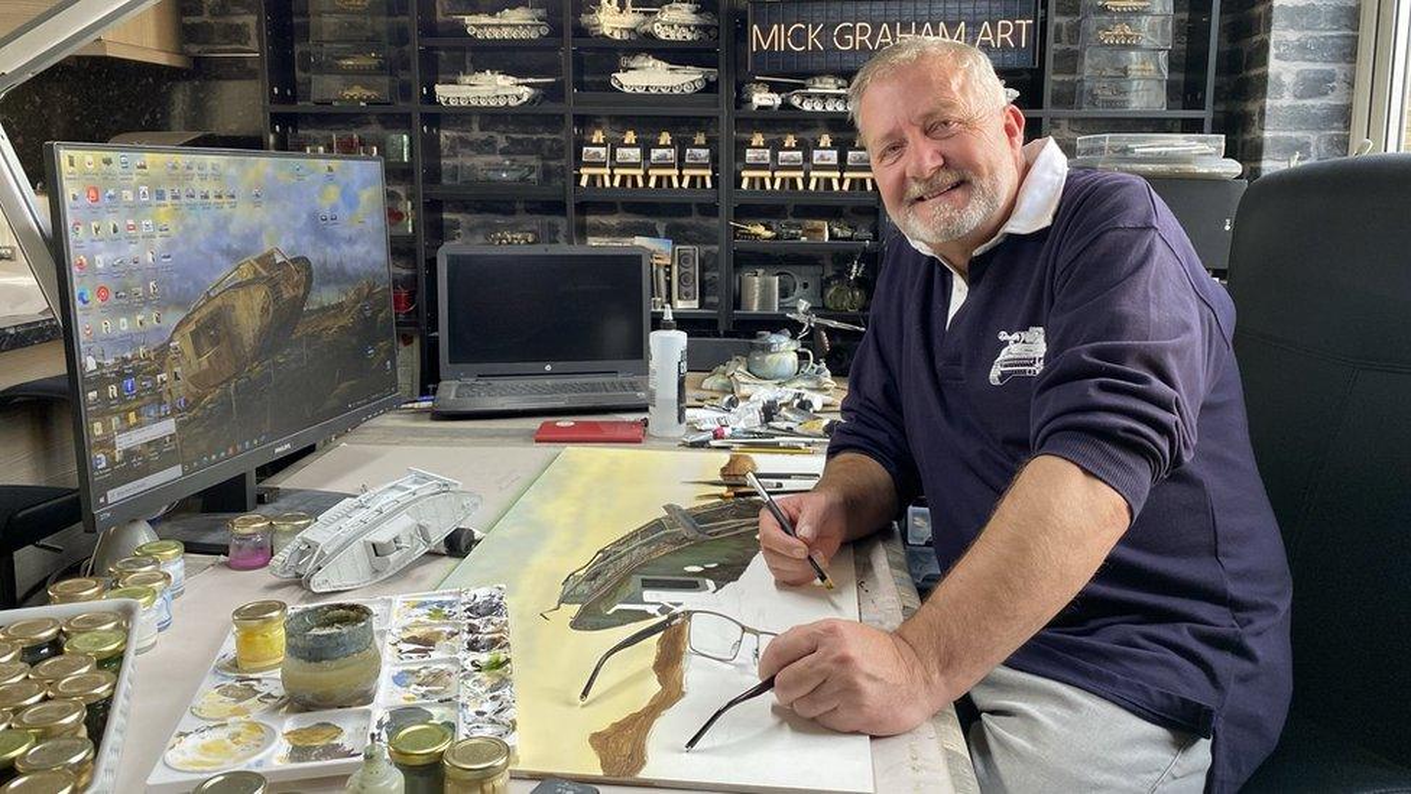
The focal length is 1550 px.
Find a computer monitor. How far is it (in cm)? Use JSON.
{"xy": [216, 311], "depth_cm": 169.0}
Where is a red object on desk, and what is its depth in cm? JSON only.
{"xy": [589, 433], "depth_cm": 224.0}
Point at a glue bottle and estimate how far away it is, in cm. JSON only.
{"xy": [667, 381], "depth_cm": 226.2}
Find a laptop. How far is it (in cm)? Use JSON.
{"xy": [541, 329], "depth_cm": 255.4}
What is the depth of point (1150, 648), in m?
1.525
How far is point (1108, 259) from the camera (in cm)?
155.1
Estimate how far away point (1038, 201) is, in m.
1.683
